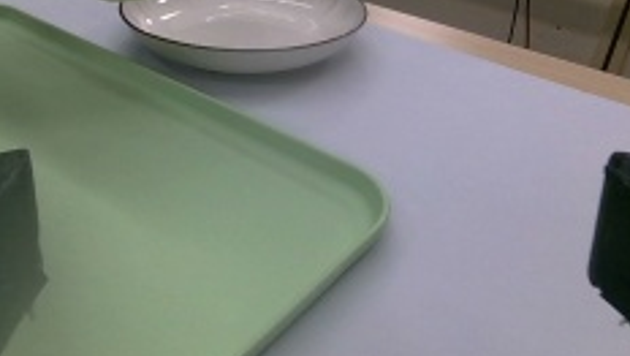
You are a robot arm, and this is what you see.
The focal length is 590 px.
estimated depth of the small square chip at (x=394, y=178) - Not in view.
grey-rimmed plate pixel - (x=248, y=14)
